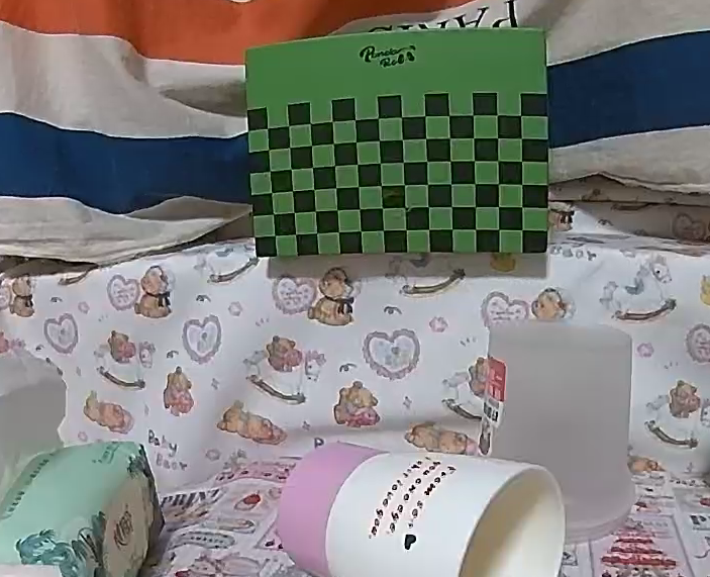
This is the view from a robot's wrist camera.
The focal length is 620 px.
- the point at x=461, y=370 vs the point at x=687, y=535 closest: point at x=687, y=535
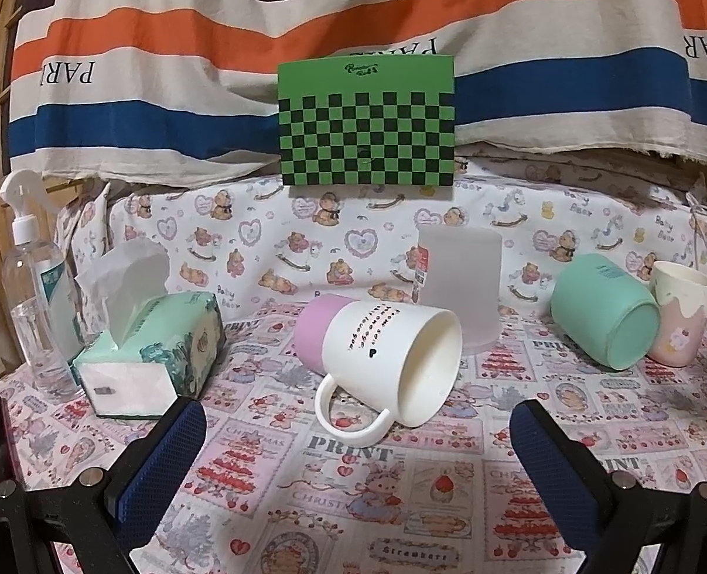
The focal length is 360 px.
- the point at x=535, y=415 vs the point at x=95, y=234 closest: point at x=535, y=415
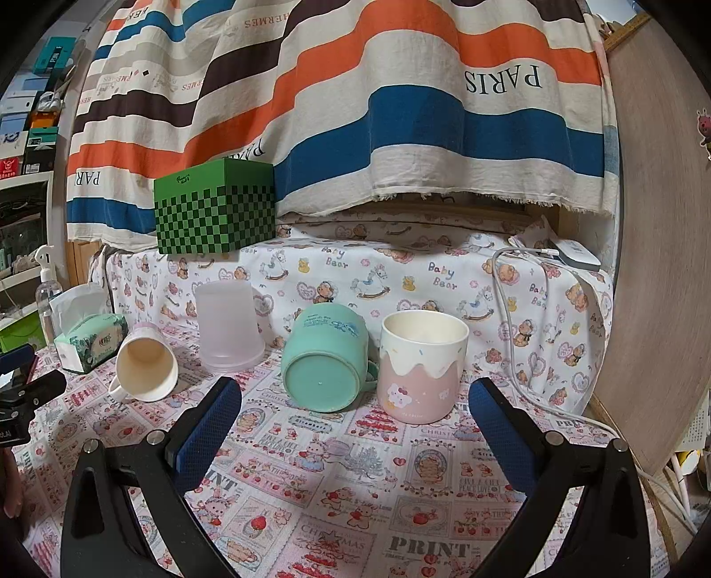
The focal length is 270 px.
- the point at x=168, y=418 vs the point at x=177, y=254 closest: point at x=168, y=418
